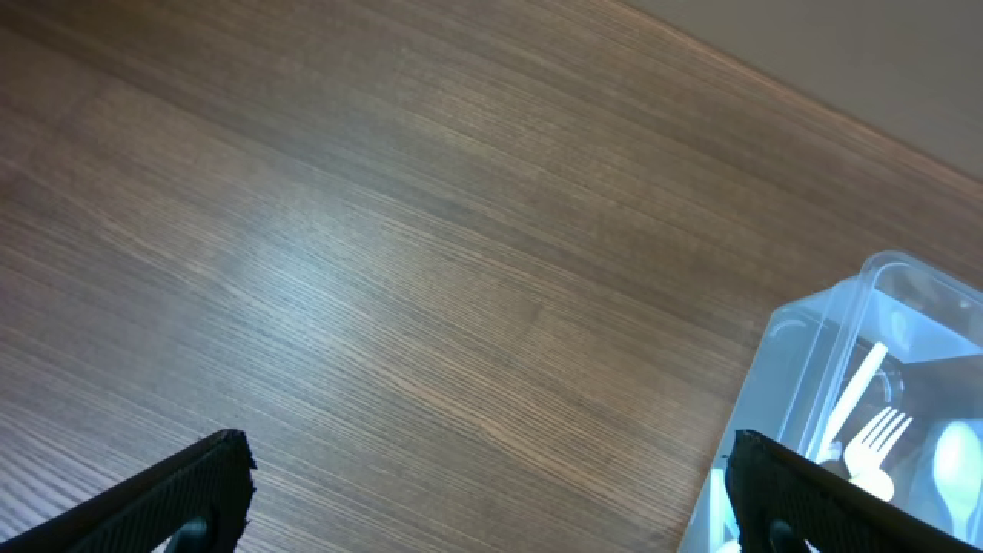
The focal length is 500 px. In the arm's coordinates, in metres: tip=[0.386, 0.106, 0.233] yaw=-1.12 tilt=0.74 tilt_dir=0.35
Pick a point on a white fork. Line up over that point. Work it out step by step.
White fork: pixel (868, 447)
Going straight down, the gripper lands at: (454, 429)
Gap right in the picture ~ 0.292 m
Gap up in the picture ~ -0.009 m
Picture right, in the arm's axes = (cos(yaw), sin(yaw)) = (cos(-1.12), sin(-1.12)) = (0.436, -0.900)
Picture up, in the arm's axes = (-sin(yaw), cos(yaw)) = (0.900, 0.436)
Move = gap right * picture right + gap up * picture up = 0.292 * (0.436, -0.900) + (-0.009) * (0.900, 0.436) = (0.119, -0.267) m
Goal = tip + move = (0.386, 0.106) + (0.119, -0.267) = (0.505, -0.161) m
Distance to move = sqrt(0.119**2 + (-0.267)**2) = 0.292 m
Lined up before the move (within 0.02 m)? 0.292 >= 0.02, so no
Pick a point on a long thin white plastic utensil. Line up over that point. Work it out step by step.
Long thin white plastic utensil: pixel (862, 378)
Going straight down, the gripper lands at: (454, 429)
Gap right in the picture ~ 0.292 m
Gap up in the picture ~ 0.038 m
Picture right, in the arm's axes = (cos(yaw), sin(yaw)) = (cos(-1.12), sin(-1.12)) = (0.436, -0.900)
Picture up, in the arm's axes = (-sin(yaw), cos(yaw)) = (0.900, 0.436)
Move = gap right * picture right + gap up * picture up = 0.292 * (0.436, -0.900) + 0.038 * (0.900, 0.436) = (0.162, -0.246) m
Goal = tip + move = (0.386, 0.106) + (0.162, -0.246) = (0.548, -0.140) m
Distance to move = sqrt(0.162**2 + (-0.246)**2) = 0.295 m
Lined up before the move (within 0.02 m)? 0.295 >= 0.02, so no
